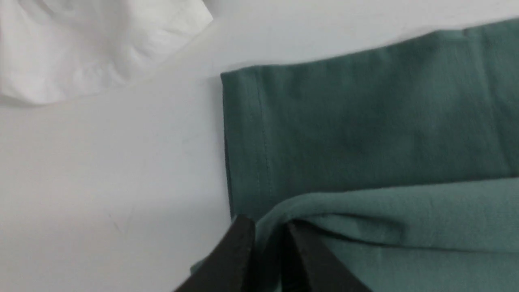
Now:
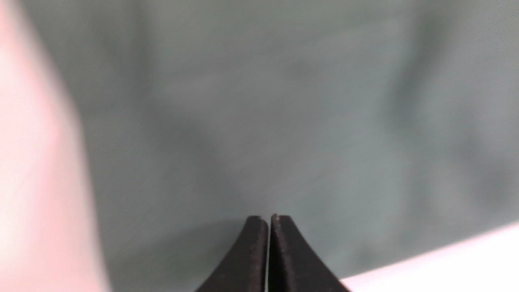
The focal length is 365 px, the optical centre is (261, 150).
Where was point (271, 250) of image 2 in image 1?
on the gripper
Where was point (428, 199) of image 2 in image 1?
out of view
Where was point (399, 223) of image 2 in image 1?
out of view
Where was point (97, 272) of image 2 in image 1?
out of view
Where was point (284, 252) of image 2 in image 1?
on the gripper
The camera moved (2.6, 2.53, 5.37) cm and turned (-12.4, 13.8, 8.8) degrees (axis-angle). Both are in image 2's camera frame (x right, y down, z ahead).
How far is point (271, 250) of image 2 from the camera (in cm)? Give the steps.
Match in image 1: it moves with the camera, so can't triangulate
Estimated depth ~ 10.6 cm
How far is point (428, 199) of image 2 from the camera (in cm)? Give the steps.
Match in image 1: out of view, so can't triangulate
Estimated depth ~ 15.0 cm
